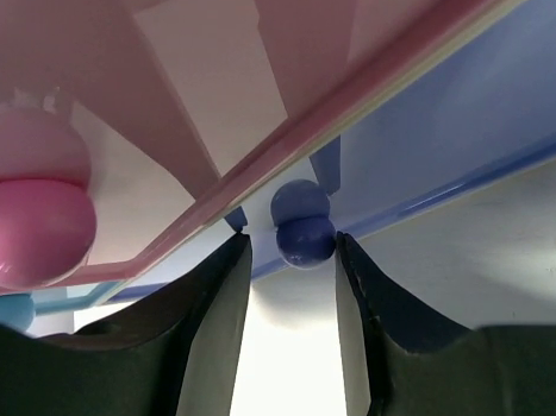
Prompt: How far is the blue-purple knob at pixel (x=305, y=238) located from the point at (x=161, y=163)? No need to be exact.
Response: 69 mm

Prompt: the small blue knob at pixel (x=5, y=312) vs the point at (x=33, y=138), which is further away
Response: the small blue knob at pixel (x=5, y=312)

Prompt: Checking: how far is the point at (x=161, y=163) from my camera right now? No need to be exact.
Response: 84 mm

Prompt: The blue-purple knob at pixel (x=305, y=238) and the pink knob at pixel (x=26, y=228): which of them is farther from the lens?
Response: the blue-purple knob

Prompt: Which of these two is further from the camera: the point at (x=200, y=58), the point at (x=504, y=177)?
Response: the point at (x=504, y=177)

